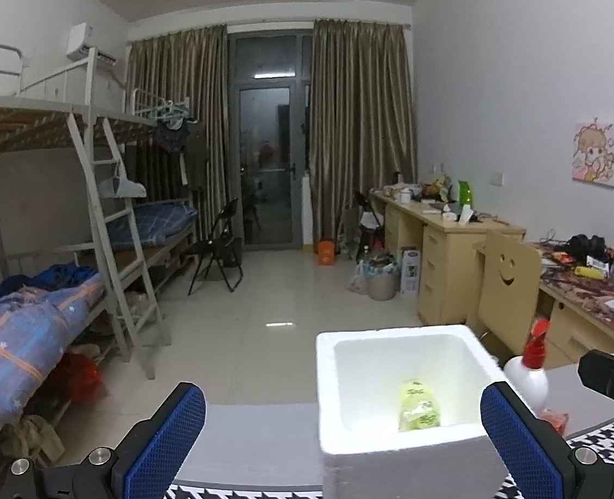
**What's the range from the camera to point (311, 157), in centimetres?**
358.5 centimetres

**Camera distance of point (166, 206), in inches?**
131.0 inches

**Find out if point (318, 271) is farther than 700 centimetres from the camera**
No

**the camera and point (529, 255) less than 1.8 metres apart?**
Yes

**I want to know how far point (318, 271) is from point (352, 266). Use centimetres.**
36.7 centimetres

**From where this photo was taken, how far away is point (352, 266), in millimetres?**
3337 millimetres

